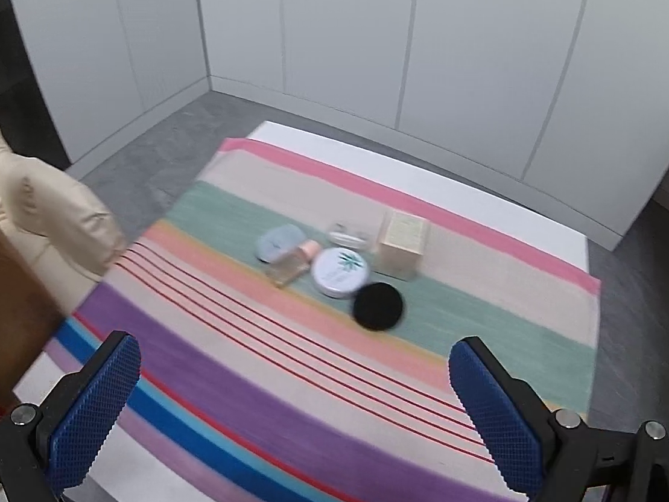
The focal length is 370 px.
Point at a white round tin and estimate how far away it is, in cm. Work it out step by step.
Position in the image: (342, 272)
Opposite edges: (319, 253), (357, 290)
Span in pixels = √((357 − 319)² + (290 − 253)²) = 53 px
Physical span ≈ 5.7 cm
Distance from the camera = focal length × physical span / span in pixels = 370 × 5.7 / 53 = 39.8 cm
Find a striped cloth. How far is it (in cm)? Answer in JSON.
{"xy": [291, 393], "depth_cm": 30.9}
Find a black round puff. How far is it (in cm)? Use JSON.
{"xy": [376, 306], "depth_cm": 35.8}
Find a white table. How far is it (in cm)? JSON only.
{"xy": [182, 501], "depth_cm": 24.1}
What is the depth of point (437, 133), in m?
1.130
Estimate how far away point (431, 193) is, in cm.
47.2
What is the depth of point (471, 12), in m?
0.796
